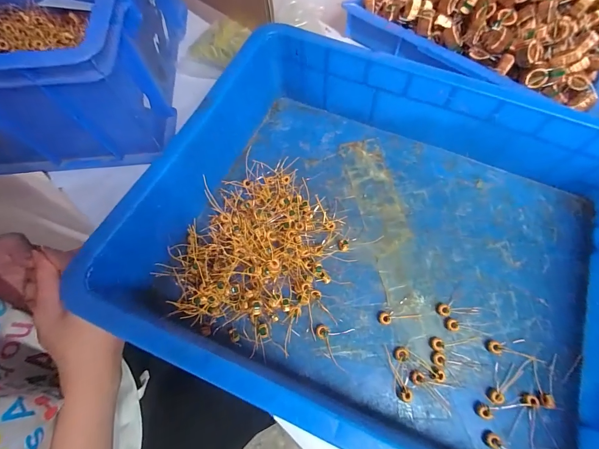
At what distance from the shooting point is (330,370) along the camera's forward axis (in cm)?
26.4

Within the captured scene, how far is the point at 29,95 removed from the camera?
0.893 feet

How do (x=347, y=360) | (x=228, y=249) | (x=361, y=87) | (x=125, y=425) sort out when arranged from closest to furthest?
(x=347, y=360) → (x=228, y=249) → (x=361, y=87) → (x=125, y=425)

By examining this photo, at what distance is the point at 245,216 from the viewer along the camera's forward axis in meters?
0.309

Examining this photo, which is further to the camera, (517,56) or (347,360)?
(517,56)

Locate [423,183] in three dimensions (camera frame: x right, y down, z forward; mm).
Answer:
(144, -47, 337)

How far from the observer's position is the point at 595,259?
0.281 metres

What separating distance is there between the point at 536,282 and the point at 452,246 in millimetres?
89

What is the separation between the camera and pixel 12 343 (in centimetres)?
30.0

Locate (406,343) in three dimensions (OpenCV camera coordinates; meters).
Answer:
(0.099, 0.110, 0.269)

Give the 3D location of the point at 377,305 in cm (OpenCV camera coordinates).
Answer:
(7.7, 7.9, 28.5)

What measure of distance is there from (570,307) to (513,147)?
0.172 metres

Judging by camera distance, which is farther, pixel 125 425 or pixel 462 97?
pixel 125 425

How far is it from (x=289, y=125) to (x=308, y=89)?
0.157 ft

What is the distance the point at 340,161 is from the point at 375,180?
4.7 cm

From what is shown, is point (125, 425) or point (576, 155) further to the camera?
point (125, 425)

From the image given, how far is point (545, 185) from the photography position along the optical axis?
327 millimetres

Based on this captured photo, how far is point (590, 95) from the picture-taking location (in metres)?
0.324

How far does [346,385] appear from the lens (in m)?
0.256

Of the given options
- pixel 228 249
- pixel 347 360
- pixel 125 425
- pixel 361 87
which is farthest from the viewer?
pixel 125 425

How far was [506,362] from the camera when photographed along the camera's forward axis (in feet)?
0.850

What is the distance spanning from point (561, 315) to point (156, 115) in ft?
1.563

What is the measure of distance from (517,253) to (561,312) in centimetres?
6.6
